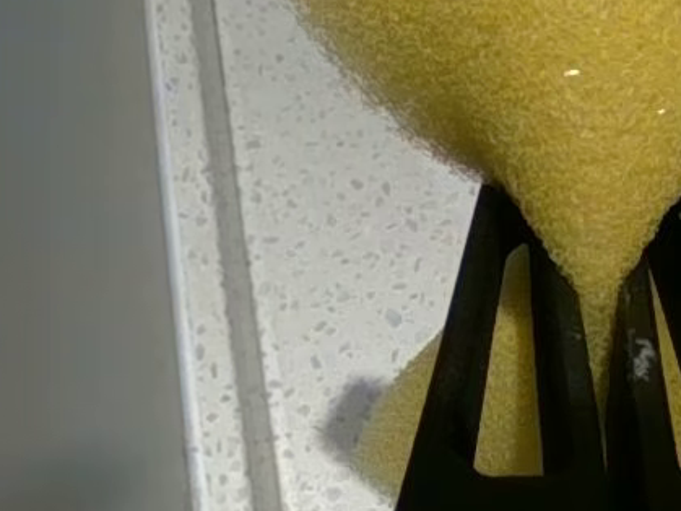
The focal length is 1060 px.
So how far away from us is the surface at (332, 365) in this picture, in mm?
~353 millimeters
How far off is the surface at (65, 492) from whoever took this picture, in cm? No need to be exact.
~22 centimeters
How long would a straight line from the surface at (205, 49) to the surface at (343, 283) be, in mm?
~96 millimeters
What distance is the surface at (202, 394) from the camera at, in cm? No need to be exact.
~31 centimeters
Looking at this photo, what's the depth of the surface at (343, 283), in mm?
~364 millimeters
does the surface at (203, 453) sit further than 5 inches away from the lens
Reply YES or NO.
YES
